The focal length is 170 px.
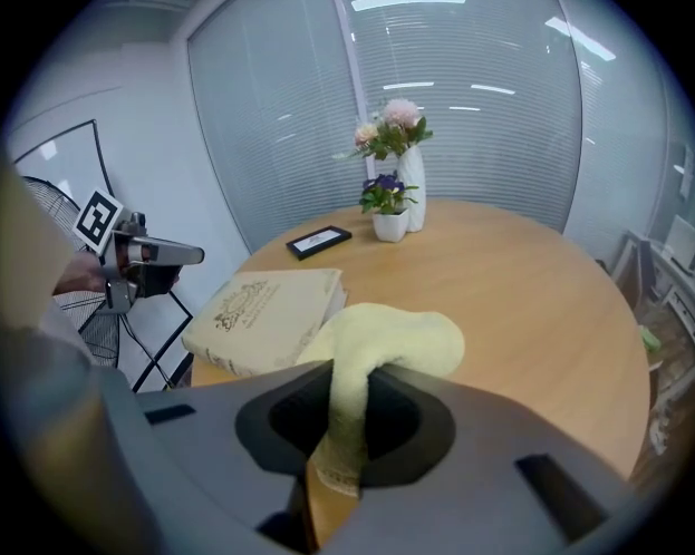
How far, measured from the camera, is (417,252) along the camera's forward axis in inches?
12.61

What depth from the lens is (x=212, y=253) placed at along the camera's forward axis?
1187mm

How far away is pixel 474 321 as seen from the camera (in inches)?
6.86

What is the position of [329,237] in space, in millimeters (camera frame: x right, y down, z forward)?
(-47, -104, 432)

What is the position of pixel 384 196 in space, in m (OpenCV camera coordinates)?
(0.073, -0.161, 0.311)

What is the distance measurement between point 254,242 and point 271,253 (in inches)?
37.19

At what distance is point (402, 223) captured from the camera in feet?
1.131

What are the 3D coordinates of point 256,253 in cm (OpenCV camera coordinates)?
(-28.1, -7.3, 47.9)

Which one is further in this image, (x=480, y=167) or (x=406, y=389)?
(x=480, y=167)

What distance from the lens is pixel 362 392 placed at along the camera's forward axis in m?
0.079

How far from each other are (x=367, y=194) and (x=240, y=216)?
46.47 inches

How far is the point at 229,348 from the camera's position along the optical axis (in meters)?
0.160

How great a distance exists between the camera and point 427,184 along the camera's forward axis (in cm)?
67.3

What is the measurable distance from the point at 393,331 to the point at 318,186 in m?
0.920

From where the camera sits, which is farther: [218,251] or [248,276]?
[218,251]

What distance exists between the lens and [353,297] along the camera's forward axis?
254mm

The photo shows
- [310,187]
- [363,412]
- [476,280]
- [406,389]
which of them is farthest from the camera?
[310,187]

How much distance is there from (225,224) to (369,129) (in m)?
1.369

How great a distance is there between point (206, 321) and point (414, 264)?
34.8cm

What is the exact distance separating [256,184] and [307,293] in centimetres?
107.0

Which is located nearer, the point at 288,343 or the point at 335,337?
the point at 335,337

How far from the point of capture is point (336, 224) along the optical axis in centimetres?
54.9

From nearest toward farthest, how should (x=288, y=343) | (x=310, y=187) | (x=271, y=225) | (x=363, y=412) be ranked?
(x=363, y=412)
(x=288, y=343)
(x=310, y=187)
(x=271, y=225)
